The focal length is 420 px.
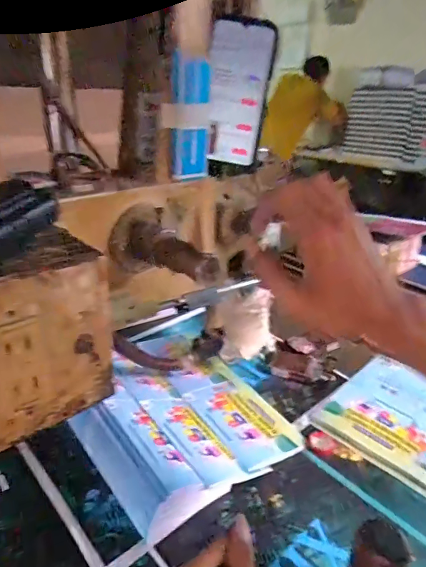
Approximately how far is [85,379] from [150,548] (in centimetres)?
21.5

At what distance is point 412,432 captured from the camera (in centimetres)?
56.1

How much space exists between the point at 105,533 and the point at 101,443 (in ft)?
0.307

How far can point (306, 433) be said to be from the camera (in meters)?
0.555

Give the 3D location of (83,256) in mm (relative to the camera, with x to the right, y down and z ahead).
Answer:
(-93, -20, 302)

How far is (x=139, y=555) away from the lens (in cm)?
41.3

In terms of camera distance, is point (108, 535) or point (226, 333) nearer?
point (108, 535)

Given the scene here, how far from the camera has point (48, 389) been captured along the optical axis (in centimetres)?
30.8

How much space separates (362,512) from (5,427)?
38.6 centimetres

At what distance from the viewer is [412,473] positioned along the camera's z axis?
50.9cm

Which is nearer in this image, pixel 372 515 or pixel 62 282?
pixel 62 282

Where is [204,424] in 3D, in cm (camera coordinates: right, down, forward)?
(-1.1, 18.3, 54.3)

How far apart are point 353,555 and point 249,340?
0.990ft

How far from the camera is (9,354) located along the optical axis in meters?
0.275

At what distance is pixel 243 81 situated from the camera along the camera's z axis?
1.611 ft

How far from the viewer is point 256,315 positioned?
2.109 ft

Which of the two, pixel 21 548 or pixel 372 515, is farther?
pixel 372 515

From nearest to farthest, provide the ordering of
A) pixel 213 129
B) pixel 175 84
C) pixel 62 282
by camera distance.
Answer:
pixel 62 282, pixel 175 84, pixel 213 129

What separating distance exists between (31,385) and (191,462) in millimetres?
233

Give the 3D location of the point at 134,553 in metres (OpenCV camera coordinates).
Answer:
(-0.077, 0.267, 0.414)

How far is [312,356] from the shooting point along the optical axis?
699 millimetres

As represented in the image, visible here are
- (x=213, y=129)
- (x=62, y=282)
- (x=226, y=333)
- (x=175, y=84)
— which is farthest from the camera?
(x=226, y=333)
